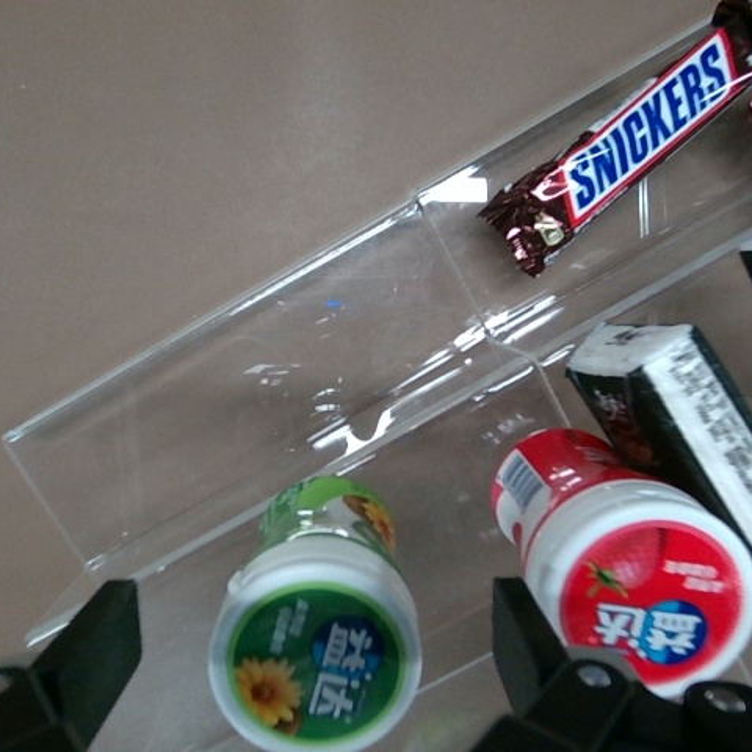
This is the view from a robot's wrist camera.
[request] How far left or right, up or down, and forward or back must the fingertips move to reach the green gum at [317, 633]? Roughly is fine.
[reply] 0 centimeters left, 1 centimeter down, 1 centimeter back
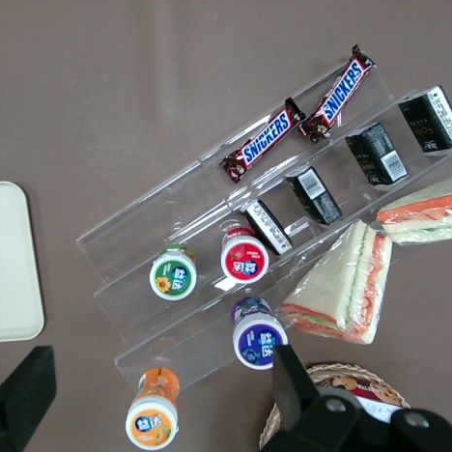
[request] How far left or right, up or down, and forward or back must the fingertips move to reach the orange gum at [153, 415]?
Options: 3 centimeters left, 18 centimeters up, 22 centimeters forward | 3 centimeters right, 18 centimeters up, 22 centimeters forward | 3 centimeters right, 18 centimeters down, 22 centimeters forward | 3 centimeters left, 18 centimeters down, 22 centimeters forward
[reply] 3 centimeters left, 18 centimeters down, 22 centimeters forward
